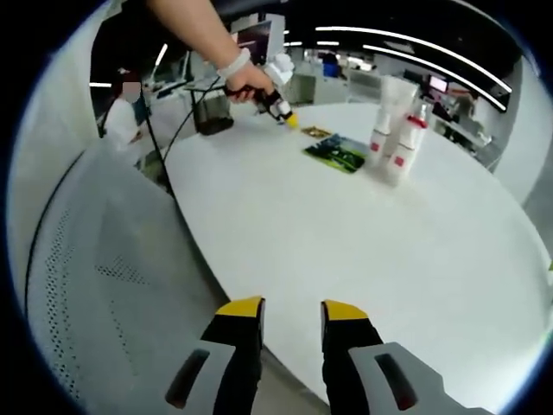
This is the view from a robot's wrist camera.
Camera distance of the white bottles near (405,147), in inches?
About 9.0 inches
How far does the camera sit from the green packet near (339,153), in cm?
About 34.1 centimetres
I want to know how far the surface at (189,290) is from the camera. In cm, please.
About 16.3 centimetres
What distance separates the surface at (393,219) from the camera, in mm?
About 234 millimetres
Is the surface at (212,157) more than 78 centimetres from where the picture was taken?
No
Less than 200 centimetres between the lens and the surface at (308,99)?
No
